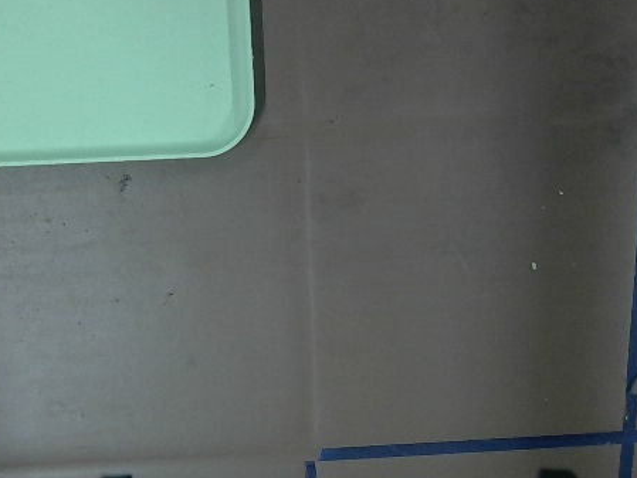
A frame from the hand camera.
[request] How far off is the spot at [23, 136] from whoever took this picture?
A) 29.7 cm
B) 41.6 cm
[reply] B
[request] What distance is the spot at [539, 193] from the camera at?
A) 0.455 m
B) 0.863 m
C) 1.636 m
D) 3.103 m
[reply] A
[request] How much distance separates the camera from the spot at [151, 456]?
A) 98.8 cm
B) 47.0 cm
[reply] B
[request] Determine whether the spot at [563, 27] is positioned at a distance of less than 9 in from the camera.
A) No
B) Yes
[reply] A
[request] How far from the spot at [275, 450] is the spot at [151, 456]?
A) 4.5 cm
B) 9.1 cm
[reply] B
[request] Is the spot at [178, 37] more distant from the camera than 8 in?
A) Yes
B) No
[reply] A
